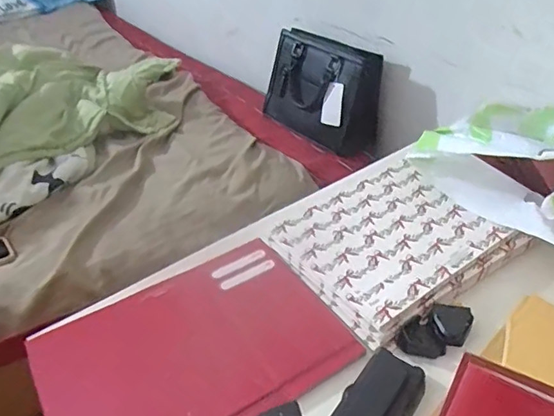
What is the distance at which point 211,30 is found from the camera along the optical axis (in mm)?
1466

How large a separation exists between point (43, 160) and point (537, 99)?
0.86 meters

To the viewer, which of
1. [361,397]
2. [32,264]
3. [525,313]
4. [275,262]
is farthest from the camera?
[32,264]

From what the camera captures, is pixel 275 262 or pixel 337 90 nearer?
pixel 275 262

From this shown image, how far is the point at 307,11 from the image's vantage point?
107.0cm

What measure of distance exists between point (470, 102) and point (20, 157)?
2.654 feet

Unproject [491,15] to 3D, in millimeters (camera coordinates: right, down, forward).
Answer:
(350, -312, 782)

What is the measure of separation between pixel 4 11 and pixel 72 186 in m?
1.13

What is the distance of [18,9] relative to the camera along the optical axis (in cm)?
168.6

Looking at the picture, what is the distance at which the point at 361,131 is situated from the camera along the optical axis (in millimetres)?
998

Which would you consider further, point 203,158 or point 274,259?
point 203,158

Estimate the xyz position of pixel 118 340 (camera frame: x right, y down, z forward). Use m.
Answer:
(-0.153, 0.128, 0.464)

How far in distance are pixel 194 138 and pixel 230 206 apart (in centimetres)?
24.3

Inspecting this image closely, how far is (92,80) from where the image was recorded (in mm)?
1126

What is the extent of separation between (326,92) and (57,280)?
605 mm

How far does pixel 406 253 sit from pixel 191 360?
0.24 metres

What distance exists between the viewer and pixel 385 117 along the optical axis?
39.15 inches

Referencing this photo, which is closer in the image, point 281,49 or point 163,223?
point 163,223

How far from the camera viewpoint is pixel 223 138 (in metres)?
0.99

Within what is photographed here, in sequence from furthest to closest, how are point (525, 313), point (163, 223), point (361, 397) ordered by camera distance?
point (163, 223), point (525, 313), point (361, 397)

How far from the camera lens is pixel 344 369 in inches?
16.83

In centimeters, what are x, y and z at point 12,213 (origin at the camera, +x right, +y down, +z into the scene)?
(-44.1, 1.0, 80.0)

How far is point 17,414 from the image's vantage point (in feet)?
2.16
